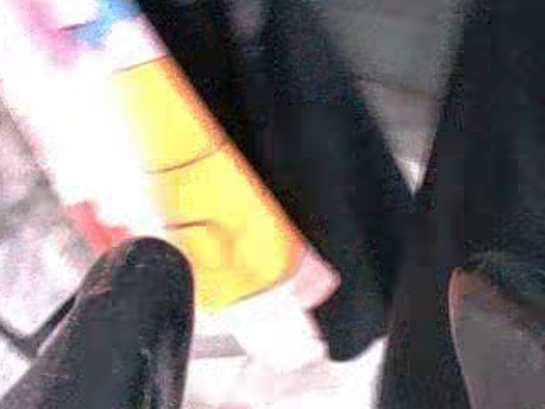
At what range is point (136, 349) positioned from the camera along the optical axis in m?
0.07

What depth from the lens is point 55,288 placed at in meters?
1.03

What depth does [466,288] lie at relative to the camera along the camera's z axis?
9.4cm

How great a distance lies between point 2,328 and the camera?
900 mm

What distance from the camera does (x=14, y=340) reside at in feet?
2.98

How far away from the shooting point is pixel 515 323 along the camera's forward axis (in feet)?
0.25
